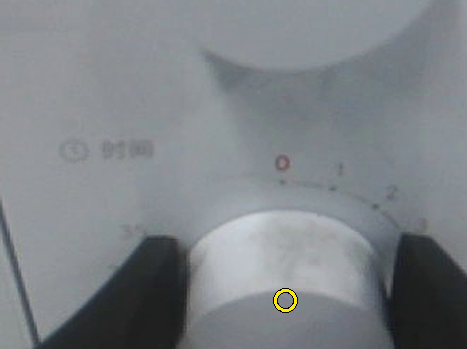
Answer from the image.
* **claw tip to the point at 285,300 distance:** 17 mm
